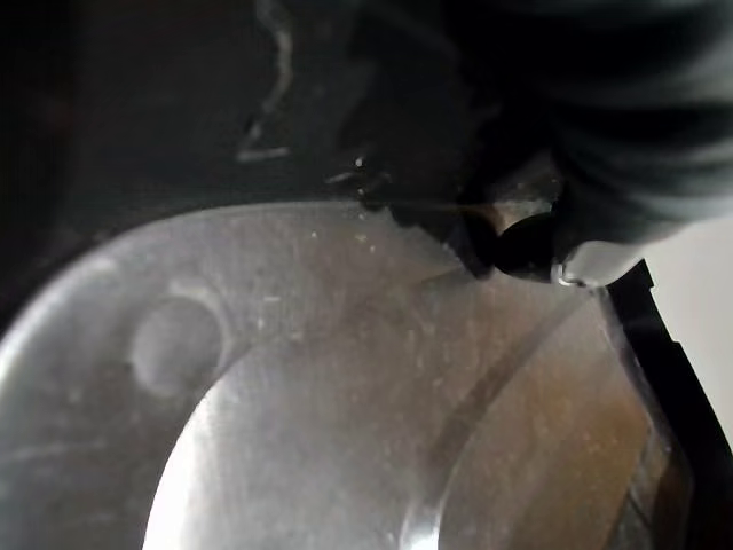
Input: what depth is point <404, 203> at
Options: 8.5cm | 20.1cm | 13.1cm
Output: 8.5cm
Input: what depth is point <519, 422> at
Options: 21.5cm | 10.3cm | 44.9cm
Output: 10.3cm
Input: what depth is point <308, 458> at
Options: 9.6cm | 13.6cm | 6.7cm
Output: 6.7cm
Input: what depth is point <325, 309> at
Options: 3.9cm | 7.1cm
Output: 7.1cm
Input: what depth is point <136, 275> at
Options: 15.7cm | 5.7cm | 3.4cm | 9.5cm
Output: 5.7cm
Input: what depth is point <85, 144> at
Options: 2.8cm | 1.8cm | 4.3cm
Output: 4.3cm
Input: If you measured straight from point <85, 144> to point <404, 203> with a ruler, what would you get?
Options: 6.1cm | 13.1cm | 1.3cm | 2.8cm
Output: 6.1cm
